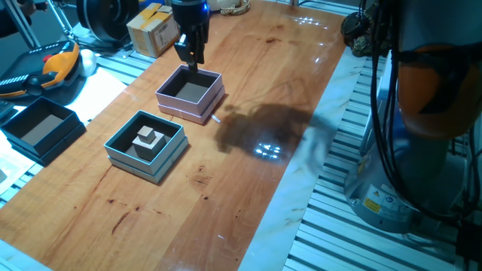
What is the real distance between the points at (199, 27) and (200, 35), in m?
0.021
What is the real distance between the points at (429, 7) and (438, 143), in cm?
19.4
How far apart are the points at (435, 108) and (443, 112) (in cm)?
1.2
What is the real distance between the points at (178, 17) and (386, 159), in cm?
50.8
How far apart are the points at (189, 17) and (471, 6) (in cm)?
49.0
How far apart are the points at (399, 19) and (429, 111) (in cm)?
13.6
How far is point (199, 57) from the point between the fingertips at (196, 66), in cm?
2.4
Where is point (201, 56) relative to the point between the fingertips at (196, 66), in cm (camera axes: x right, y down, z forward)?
1.1, -2.4, 0.1
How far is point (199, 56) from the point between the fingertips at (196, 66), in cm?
2.7
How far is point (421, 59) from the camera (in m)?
0.475
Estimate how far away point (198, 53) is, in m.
0.839
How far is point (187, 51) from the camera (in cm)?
74.8
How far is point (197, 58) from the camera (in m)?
0.852
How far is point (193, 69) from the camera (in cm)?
81.5
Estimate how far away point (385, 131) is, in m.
0.691
